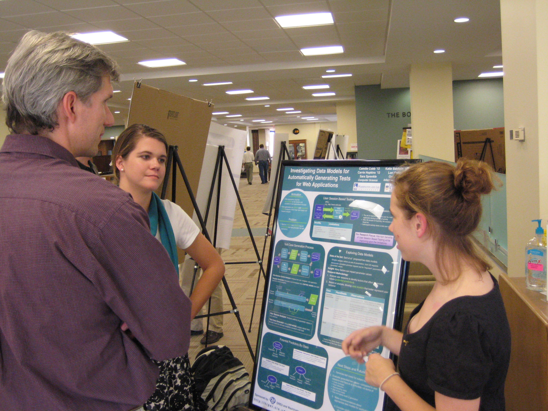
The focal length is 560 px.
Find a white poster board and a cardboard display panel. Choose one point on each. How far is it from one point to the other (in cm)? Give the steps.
White poster board: pixel (227, 189), depth ~ 319.8 cm
Cardboard display panel: pixel (176, 131), depth ~ 271.9 cm
Gap in the image plane ~ 33.8 cm
Depth gap = 319.8 - 271.9 = 47.9 cm
Distance = sqrt(gap in the image plane**2 + depth gap**2) = sqrt(33.8**2 + 47.9**2) = 58.6 cm
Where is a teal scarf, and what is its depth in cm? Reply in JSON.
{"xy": [164, 228], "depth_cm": 228.5}
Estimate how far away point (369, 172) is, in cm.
218.8
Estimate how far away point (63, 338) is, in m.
1.506
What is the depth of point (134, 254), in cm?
151.9
